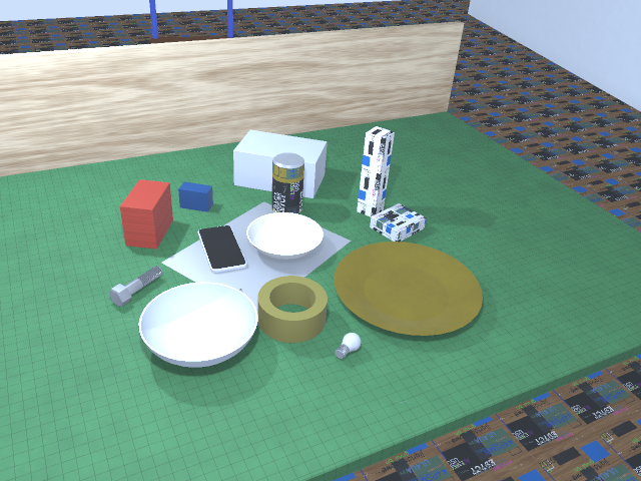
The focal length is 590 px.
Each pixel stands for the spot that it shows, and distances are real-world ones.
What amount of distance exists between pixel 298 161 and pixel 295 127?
0.439 metres

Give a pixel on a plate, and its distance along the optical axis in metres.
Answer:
(408, 288), 1.086 metres

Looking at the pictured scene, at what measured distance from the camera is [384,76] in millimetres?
1666

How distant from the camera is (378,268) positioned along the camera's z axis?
112.9 centimetres

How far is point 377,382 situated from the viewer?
0.899 meters

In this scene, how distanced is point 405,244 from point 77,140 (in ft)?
2.614

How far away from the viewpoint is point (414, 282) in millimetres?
1102

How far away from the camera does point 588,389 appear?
1.841 m

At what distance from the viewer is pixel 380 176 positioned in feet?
4.029

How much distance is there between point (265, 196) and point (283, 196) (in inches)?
4.17

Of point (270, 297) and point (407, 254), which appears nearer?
point (270, 297)

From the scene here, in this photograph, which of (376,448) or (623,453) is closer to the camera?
(376,448)

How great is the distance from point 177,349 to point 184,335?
0.032m

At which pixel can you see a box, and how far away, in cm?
[146,213], 109.8 cm

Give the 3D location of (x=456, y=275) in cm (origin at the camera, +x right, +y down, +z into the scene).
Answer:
(25.4, 6.5, 111.1)

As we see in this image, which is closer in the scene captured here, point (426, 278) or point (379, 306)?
point (379, 306)

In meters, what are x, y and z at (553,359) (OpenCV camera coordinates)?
(0.378, 0.193, 0.964)

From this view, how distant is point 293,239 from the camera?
1189 mm

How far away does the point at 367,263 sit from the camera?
1.130 meters
